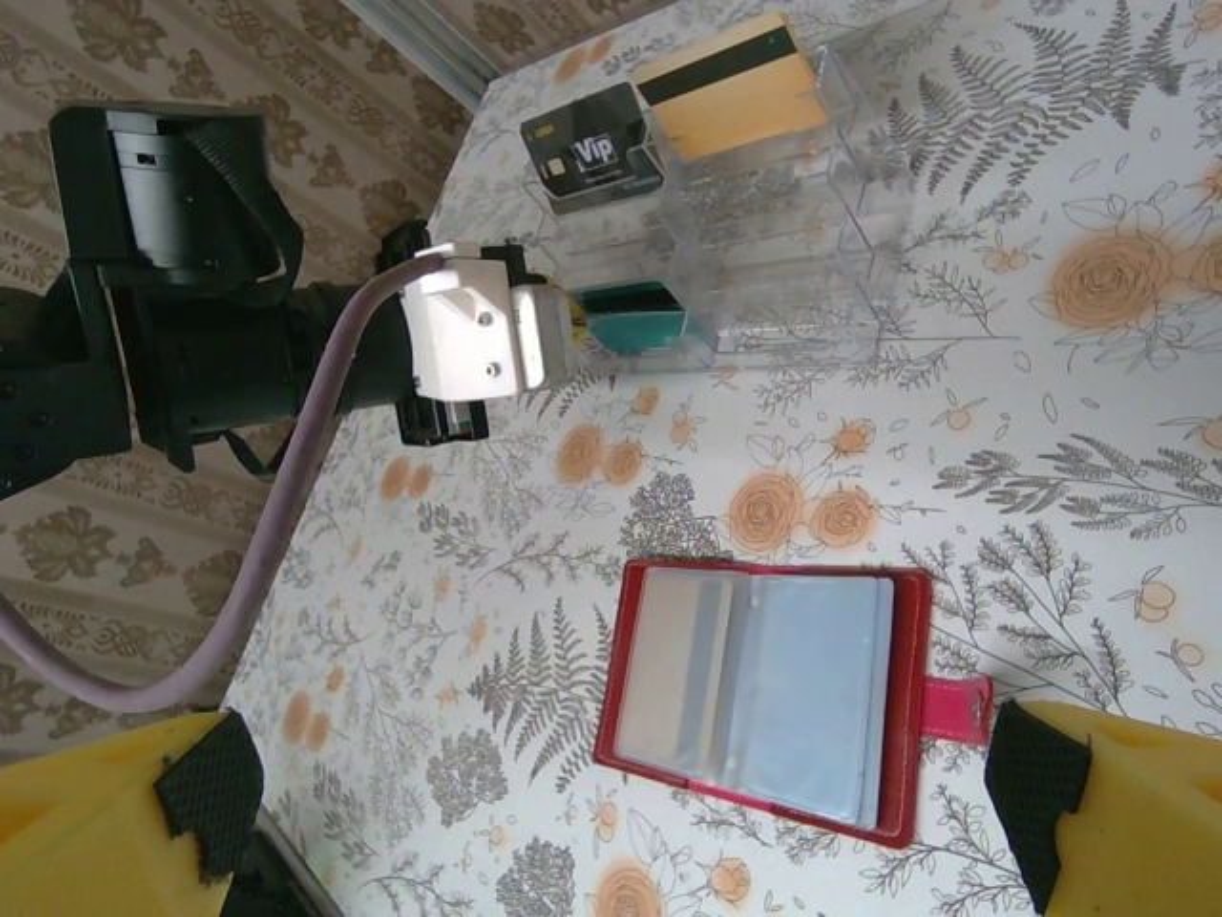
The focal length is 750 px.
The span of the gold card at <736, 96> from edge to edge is 48 millimetres.
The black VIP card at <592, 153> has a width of 55 millimetres.
